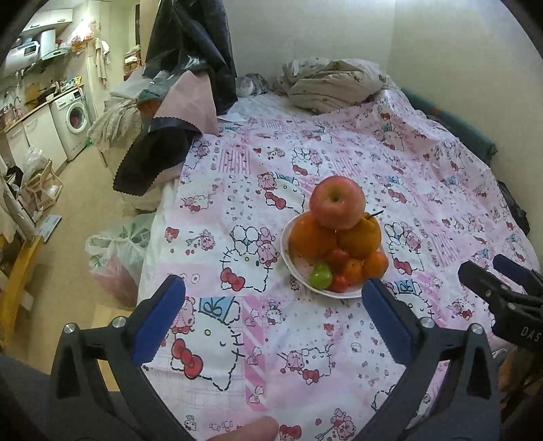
Estimate the real-world distance between the white plate at 291,267 and the green fruit at 319,279. Round it. Answer: approx. 0.05 m
the green fruit at 319,279, width
Round it. Answer: approx. 0.03 m
In terms of depth, which comes first from the camera: the green fruit at 319,279 or the patterned sheet at 251,345? Answer: the patterned sheet
